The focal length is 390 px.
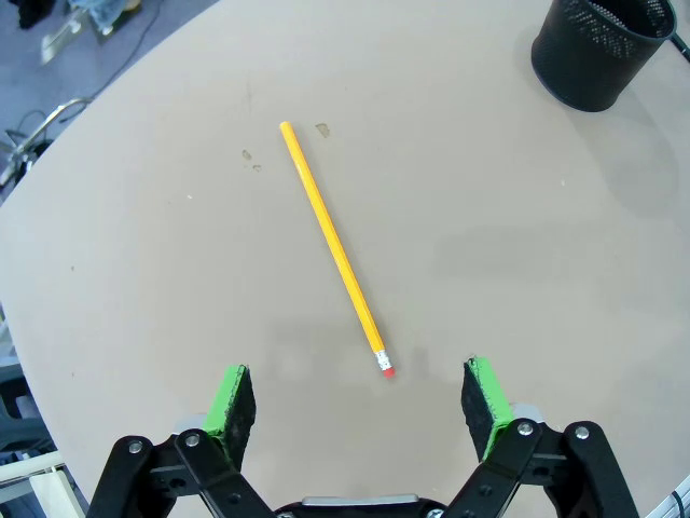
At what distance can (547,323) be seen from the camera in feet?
0.74

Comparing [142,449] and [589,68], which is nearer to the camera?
[142,449]

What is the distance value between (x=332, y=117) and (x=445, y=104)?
7.9cm

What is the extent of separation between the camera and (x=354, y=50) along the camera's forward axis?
26.4cm

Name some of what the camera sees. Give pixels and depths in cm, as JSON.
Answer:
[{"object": "yellow pencil", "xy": [332, 244], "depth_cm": 24.6}]

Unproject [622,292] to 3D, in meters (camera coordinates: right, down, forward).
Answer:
(0.188, 0.019, 0.218)

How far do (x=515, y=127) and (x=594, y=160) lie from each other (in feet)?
0.21

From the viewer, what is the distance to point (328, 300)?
0.25 metres

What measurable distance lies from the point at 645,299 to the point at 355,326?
20.5 cm

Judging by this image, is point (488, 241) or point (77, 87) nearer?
point (488, 241)

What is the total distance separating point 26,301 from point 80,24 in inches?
82.55

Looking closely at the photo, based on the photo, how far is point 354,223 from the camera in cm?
25.0

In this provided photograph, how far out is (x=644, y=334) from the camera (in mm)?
212

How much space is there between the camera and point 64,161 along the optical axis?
298 mm

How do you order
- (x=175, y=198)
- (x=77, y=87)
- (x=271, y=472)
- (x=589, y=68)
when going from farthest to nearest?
(x=77, y=87) → (x=175, y=198) → (x=271, y=472) → (x=589, y=68)

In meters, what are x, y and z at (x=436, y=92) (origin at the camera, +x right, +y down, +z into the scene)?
(0.064, -0.121, 0.252)

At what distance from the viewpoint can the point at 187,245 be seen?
0.27 meters

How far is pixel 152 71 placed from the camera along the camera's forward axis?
29.2cm
